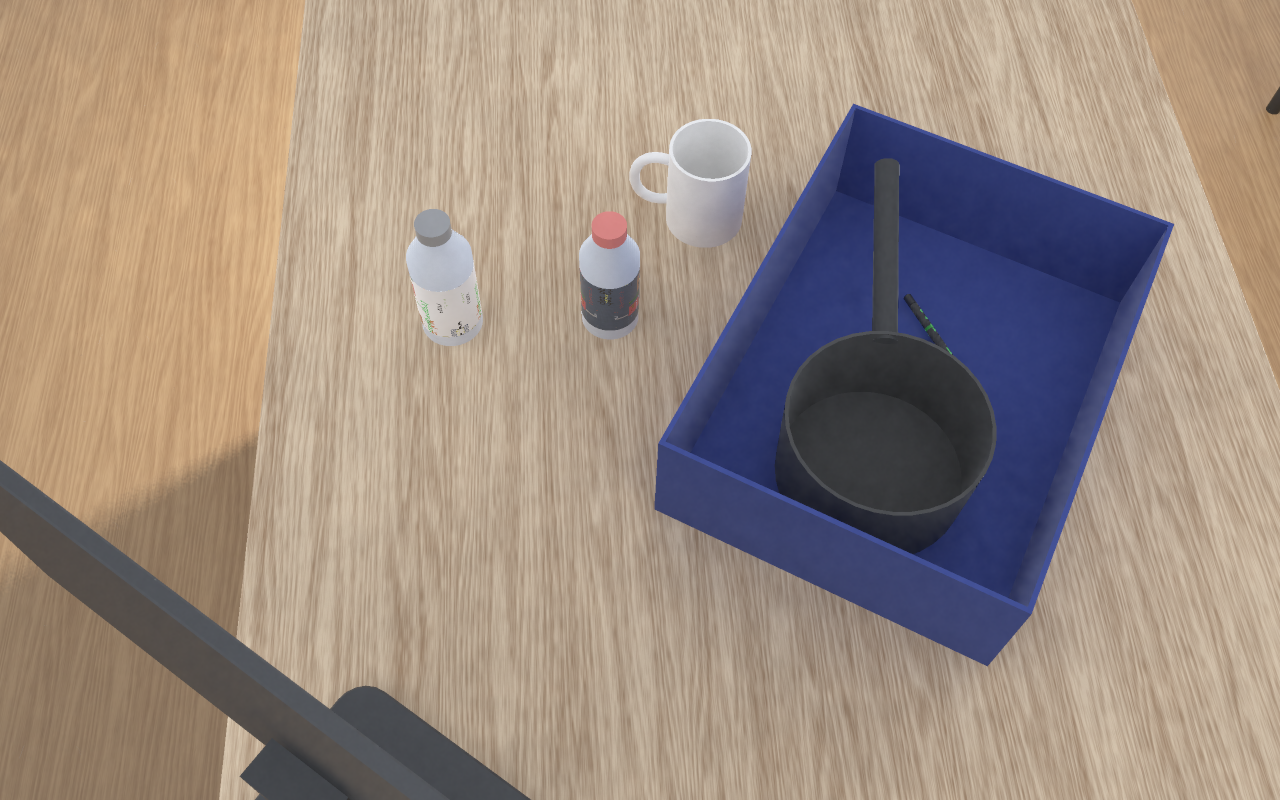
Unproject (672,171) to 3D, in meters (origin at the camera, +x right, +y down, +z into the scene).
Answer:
(0.030, -0.211, 1.118)

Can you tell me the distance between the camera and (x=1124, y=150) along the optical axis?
1.252m

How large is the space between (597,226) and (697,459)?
227 millimetres

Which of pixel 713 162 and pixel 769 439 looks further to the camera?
pixel 713 162

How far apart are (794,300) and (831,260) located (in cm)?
6.1

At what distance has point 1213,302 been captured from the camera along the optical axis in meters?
1.157

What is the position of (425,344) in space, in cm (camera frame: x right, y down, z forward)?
(-19.8, -5.1, 112.0)

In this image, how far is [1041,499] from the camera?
1.046 meters

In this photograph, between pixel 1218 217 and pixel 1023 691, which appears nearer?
pixel 1023 691

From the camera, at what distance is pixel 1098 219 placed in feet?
3.552

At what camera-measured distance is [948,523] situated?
3.265 ft

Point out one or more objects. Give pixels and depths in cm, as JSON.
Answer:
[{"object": "bottle", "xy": [609, 278], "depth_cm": 104.3}, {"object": "pot", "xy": [885, 416], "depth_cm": 108.1}]

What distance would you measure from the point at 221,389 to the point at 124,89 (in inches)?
31.20

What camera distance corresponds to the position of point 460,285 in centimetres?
104.8

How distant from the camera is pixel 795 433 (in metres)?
1.071

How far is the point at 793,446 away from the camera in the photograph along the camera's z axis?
96.1cm

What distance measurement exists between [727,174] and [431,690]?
56.3 centimetres

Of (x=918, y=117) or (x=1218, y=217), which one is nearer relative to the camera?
(x=918, y=117)
